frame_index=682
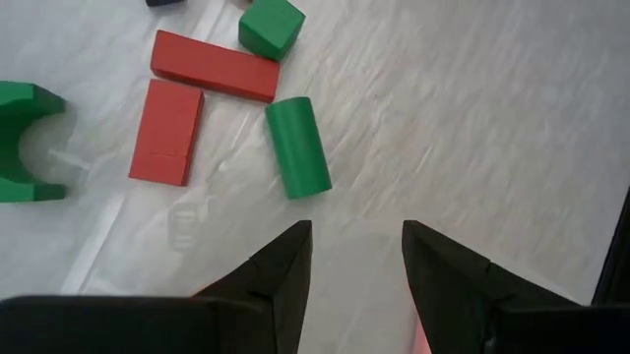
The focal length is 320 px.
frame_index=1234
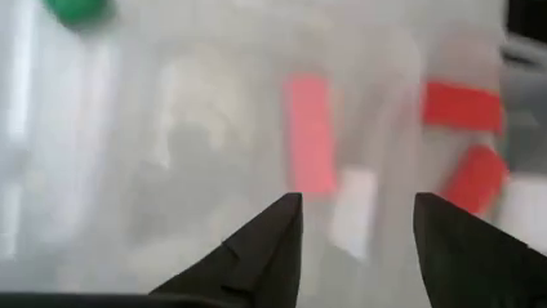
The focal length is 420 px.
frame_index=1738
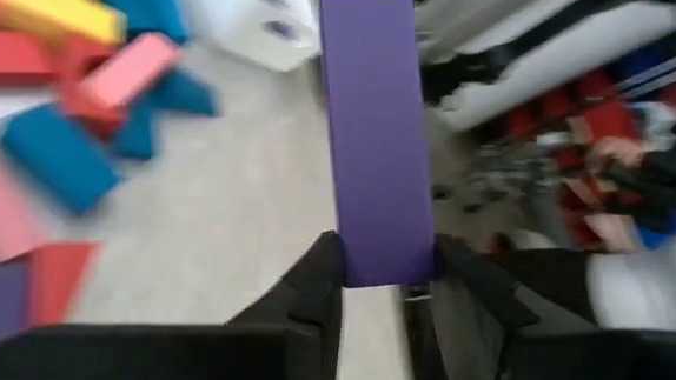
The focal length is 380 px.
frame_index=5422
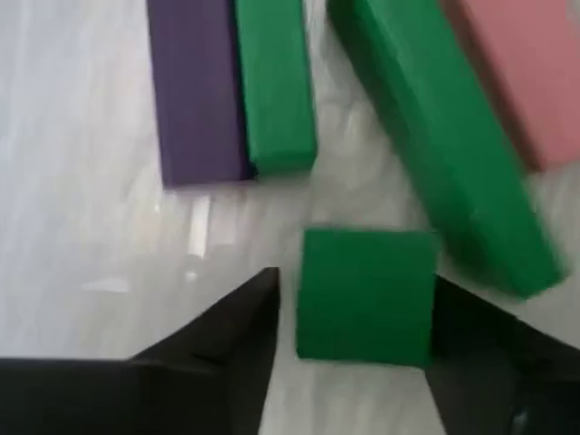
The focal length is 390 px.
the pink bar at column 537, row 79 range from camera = 0.10 m
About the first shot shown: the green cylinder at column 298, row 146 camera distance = 0.20 m
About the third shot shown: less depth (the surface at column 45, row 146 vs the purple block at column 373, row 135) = the purple block at column 373, row 135
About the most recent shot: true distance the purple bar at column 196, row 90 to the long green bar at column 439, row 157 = 0.06 m
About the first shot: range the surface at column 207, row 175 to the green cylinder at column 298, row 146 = 0.06 m
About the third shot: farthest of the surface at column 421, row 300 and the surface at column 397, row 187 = the surface at column 421, row 300
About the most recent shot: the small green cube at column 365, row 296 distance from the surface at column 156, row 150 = 0.08 m
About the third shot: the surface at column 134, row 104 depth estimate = 0.28 m
